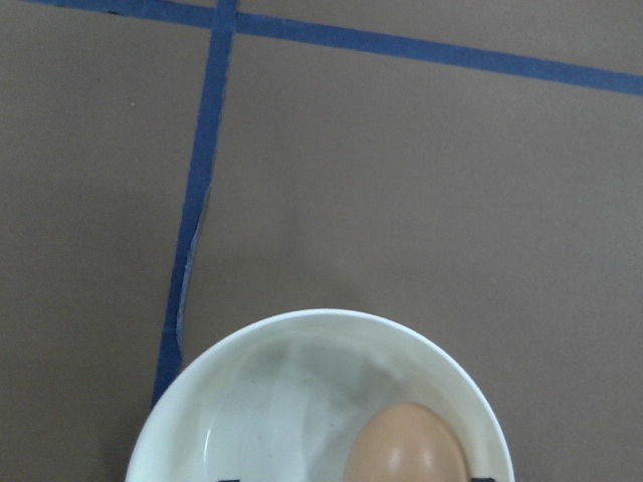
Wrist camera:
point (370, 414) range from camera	0.183 meters
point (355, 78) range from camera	0.206 meters
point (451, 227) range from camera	0.203 meters
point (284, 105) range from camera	0.202 meters
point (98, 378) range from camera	0.183 meters
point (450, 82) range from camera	0.210 meters
